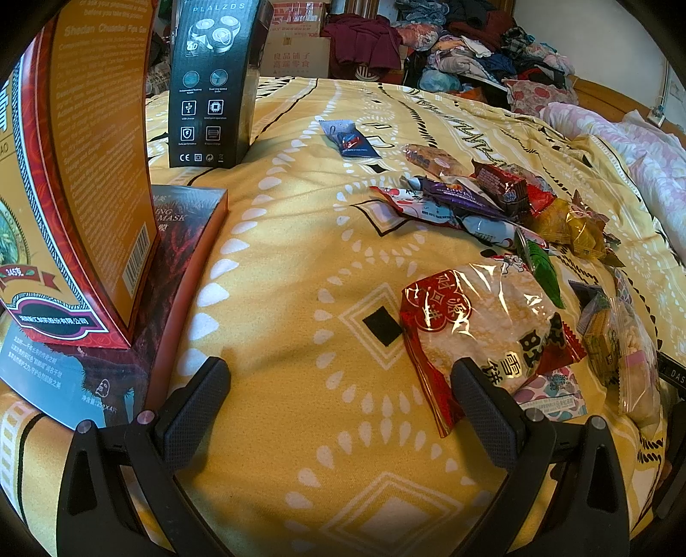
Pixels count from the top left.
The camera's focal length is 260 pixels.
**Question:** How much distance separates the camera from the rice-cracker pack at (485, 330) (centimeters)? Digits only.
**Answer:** 11.2

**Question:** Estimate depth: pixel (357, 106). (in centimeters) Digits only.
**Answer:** 45.1

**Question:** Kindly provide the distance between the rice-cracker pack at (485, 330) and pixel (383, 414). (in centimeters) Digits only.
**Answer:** 6.2

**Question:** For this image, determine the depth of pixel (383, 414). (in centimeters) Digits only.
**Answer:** 9.6

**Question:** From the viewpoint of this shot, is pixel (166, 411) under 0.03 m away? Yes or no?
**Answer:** No

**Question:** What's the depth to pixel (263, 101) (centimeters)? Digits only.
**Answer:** 42.6

